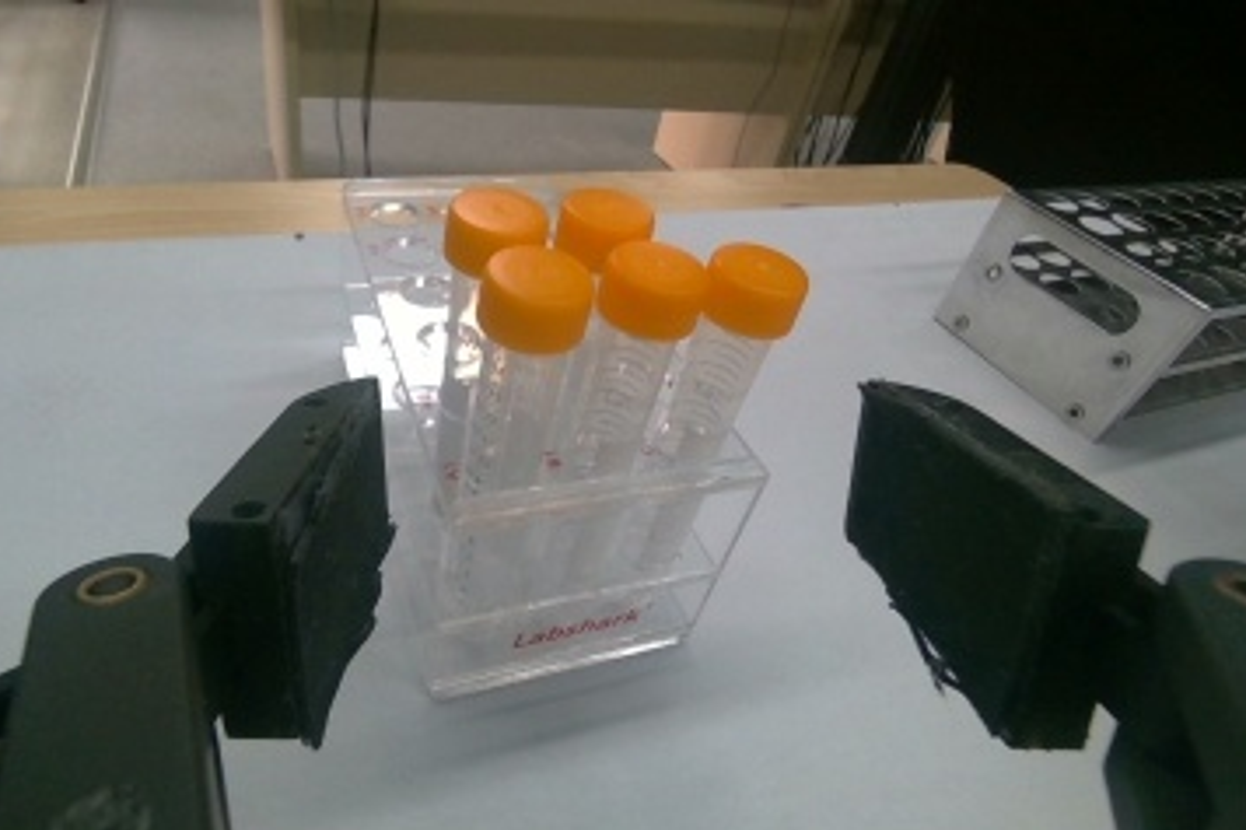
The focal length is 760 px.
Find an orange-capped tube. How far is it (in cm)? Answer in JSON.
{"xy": [607, 218], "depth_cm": 16.0}
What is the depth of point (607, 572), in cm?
19.2
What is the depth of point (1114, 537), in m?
0.067
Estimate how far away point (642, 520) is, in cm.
18.3
